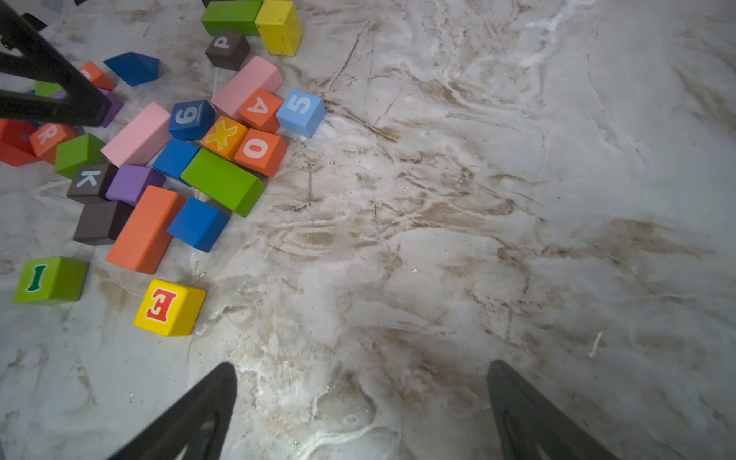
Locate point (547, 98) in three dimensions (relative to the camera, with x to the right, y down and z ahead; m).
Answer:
(0.150, -0.098, 0.209)

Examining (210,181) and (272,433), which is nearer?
(272,433)

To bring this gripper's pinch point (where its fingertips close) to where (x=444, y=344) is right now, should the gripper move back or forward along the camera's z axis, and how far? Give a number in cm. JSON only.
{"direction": "forward", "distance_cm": 6.4}

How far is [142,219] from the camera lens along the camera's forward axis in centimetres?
19.4

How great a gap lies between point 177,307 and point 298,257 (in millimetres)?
80

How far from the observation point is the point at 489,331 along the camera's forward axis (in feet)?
0.522

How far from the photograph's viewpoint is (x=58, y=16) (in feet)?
1.164

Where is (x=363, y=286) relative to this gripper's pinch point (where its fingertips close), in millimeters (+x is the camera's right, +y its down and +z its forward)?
(0, -14, 81)

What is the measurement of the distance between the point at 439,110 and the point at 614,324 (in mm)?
179

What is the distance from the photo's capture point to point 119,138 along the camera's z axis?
0.224 meters

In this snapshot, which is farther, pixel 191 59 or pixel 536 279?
pixel 191 59

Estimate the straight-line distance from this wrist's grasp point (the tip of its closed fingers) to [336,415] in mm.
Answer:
80

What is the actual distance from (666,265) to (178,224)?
0.326 meters

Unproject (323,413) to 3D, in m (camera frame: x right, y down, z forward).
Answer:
(-0.023, 0.103, 0.154)

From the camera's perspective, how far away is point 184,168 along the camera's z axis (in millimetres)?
205

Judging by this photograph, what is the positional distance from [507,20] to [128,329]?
0.394 m

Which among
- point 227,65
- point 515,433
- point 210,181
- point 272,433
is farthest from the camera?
point 227,65

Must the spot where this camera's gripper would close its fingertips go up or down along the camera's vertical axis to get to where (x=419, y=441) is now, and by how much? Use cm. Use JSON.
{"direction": "down", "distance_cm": 6.1}

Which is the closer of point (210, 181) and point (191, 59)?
point (210, 181)

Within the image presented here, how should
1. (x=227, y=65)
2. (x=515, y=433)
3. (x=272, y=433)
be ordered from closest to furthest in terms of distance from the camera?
(x=515, y=433) < (x=272, y=433) < (x=227, y=65)

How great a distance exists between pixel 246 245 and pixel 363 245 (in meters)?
0.089

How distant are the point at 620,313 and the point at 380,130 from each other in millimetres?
196

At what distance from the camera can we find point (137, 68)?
0.252 meters

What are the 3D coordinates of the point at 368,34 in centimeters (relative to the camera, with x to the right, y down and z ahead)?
(0.6, -17.8, 25.4)

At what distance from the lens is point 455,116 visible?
0.697 feet

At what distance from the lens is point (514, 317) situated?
0.526 ft

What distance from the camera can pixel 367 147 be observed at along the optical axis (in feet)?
0.694
